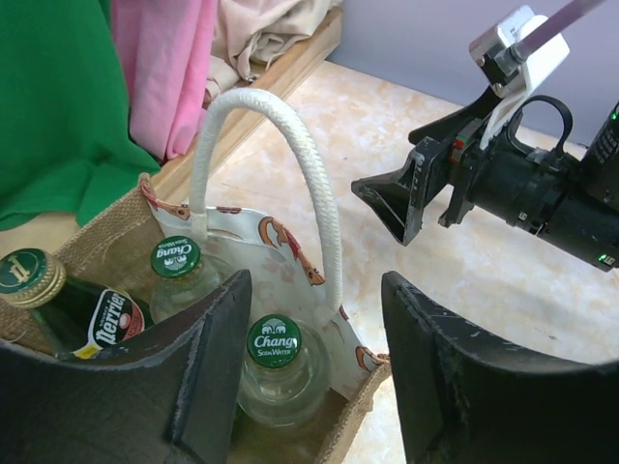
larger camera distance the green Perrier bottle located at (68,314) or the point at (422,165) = The point at (422,165)
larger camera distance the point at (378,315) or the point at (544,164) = The point at (378,315)
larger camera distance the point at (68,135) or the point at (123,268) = The point at (68,135)
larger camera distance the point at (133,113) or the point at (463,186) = The point at (133,113)
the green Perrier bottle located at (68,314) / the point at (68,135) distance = 0.245m
